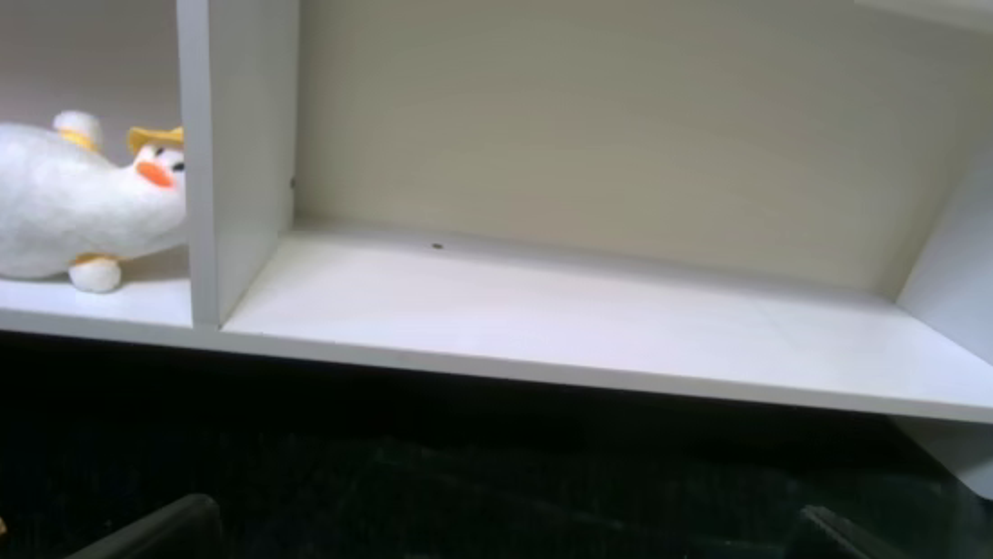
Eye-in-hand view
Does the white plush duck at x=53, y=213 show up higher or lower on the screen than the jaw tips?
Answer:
Higher.
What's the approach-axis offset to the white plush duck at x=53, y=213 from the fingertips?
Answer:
Around 19.3 centimeters.
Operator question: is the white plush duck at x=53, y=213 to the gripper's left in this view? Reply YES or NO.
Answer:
YES.
